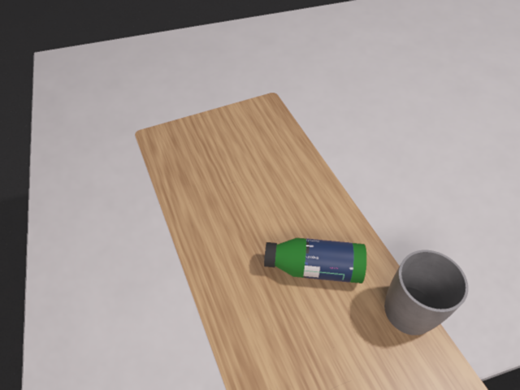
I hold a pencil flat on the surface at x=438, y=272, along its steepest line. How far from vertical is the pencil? 1 degree.
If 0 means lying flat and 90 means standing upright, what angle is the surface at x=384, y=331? 0 degrees.
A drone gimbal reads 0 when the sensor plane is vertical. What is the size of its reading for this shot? 53 degrees.
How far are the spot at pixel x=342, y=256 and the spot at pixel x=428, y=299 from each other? 11.8 centimetres.
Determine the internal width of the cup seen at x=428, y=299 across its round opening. 6.3 centimetres.
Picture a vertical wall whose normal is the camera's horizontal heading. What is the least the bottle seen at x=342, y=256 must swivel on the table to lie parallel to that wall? 6 degrees.
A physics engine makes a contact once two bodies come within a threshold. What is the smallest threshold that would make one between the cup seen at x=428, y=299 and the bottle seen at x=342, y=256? 2.8 centimetres.
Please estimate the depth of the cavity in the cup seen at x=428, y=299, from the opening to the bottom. 7.8 centimetres.
